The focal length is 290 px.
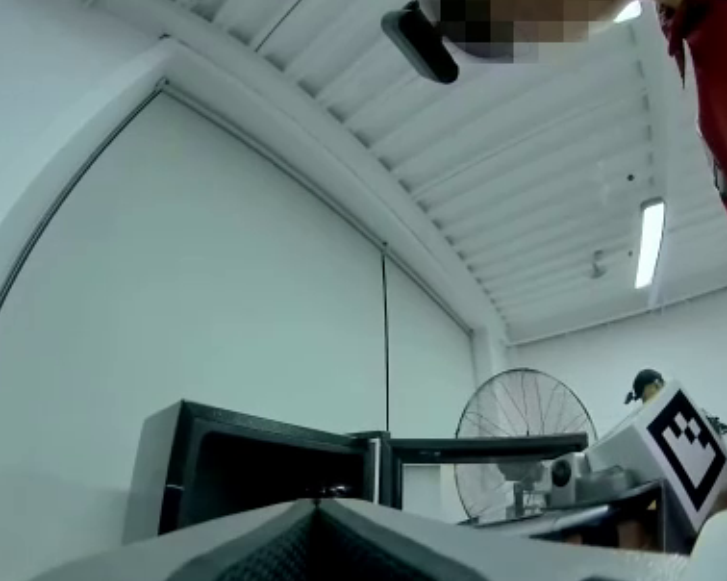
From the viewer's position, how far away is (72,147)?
2.198 feet

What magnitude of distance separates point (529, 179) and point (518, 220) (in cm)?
46.1

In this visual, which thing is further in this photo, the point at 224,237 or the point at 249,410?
the point at 224,237

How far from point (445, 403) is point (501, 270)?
166.8cm

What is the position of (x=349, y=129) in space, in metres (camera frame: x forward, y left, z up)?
(2.041, 0.072, 1.148)

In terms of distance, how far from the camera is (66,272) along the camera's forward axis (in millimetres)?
657

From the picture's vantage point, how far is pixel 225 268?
1.193 meters

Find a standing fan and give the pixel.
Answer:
[527, 428]

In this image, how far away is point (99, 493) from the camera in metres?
0.473

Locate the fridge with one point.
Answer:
(249,464)

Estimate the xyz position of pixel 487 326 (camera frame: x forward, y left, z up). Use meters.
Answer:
(3.783, -1.640, -0.420)

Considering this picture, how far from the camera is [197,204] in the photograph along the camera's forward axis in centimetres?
119.5

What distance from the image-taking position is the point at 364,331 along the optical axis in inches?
73.58

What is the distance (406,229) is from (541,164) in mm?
1178

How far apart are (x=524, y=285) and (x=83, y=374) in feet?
13.202

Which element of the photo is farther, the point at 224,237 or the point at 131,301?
the point at 224,237

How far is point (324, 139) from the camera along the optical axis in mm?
1846

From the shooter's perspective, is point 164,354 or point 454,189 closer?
point 164,354

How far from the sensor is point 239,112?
154.7 cm
